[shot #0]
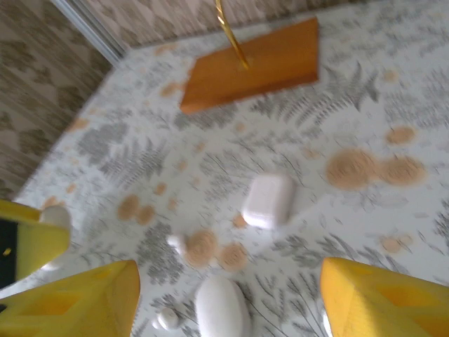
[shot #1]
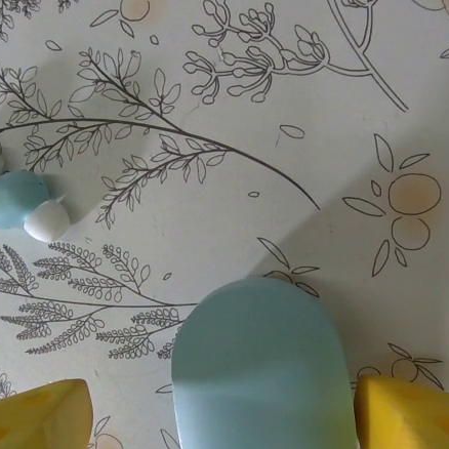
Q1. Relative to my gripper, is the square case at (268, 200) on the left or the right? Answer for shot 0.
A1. Right

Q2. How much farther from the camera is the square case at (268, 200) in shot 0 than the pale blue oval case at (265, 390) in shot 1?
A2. 7 inches

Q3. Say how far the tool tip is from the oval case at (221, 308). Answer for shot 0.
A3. About 6 inches

